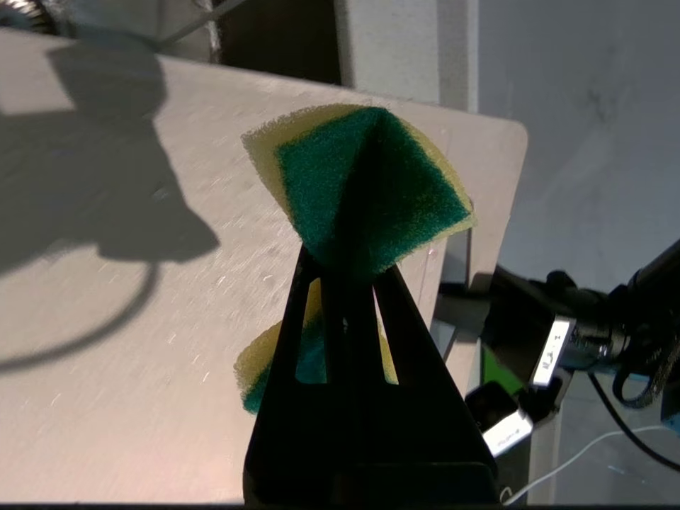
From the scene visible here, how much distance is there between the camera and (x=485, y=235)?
1.039 feet

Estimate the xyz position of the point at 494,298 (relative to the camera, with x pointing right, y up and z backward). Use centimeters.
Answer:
(10.4, -3.0, -32.1)

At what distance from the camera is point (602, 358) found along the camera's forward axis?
12.56 inches

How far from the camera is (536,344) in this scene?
292 mm

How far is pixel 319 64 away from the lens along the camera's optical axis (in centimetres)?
54.3

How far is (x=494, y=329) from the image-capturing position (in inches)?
12.65

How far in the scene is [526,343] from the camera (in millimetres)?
300

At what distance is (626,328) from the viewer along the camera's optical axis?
1.072ft

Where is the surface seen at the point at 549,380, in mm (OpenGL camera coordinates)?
(130, -79, -297)

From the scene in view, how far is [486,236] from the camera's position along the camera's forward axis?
0.32 meters

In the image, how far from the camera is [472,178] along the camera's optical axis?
0.31 meters
